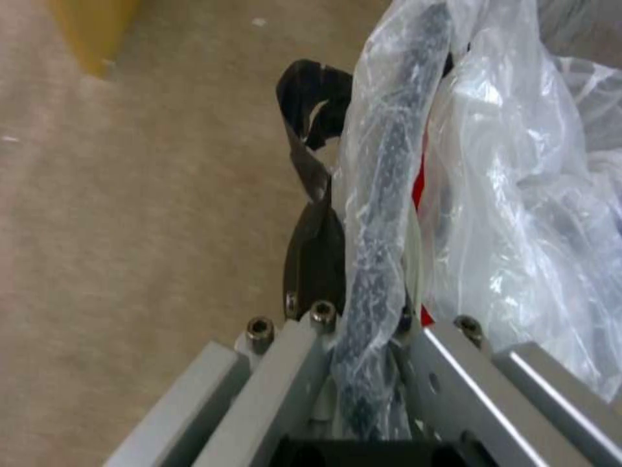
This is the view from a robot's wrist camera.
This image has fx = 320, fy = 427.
The distance from the camera to the surface at (184, 143) comes out to 17 inches.
The surface at (152, 253) and the surface at (172, 104) are 6 inches apart.
Between the surface at (152, 253) and the surface at (253, 126), the one that comes first in depth is the surface at (152, 253).
The surface at (172, 104) is at a depth of 17 inches.
Along the camera's viewing axis, the surface at (133, 58) is 17 inches out.
The surface at (214, 236) appears at a camera distance of 16 inches.
Straight-line distance, the surface at (214, 236) to the surface at (253, 126): 5 inches.
